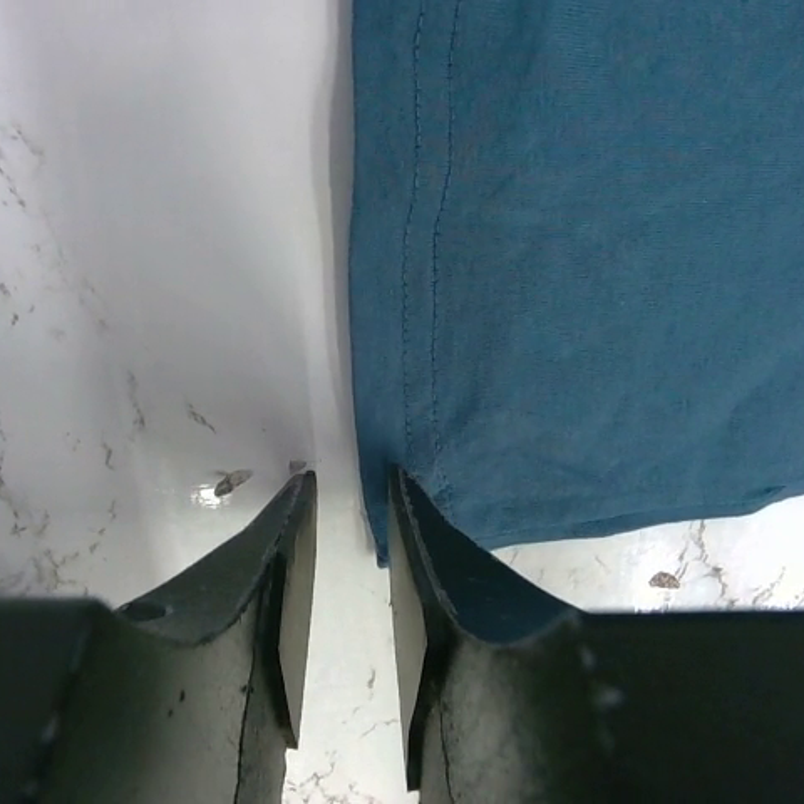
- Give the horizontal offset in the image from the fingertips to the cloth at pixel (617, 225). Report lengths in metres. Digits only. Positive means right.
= 0.057
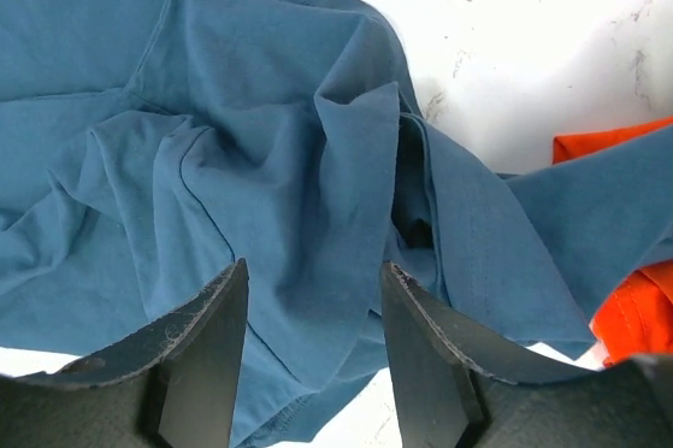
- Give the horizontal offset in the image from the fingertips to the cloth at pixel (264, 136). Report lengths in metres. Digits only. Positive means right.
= -0.022
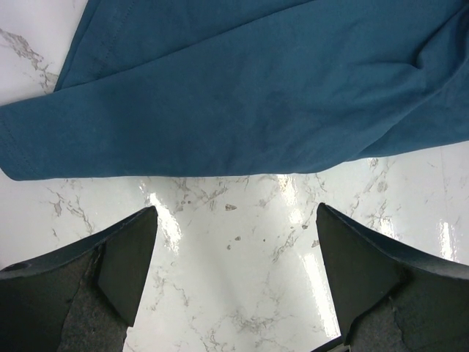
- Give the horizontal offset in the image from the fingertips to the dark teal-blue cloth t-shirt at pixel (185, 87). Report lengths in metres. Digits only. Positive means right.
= -0.040
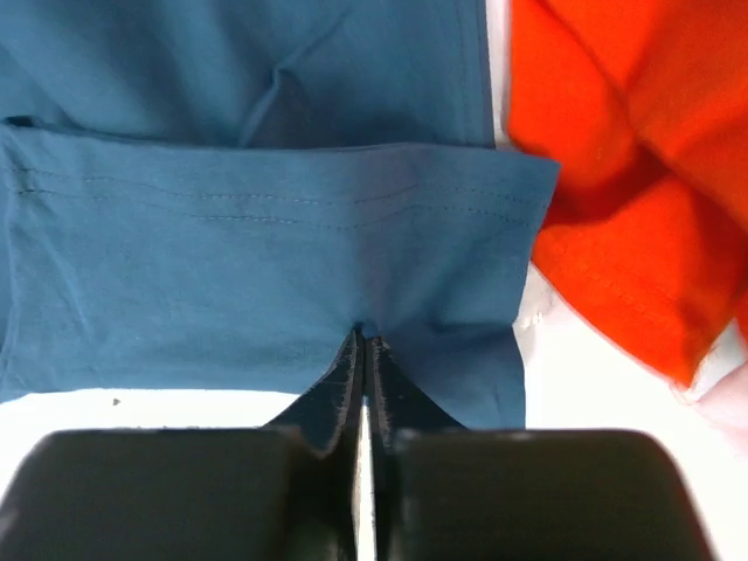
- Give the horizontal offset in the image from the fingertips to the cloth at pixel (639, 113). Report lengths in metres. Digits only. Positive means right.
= 0.067
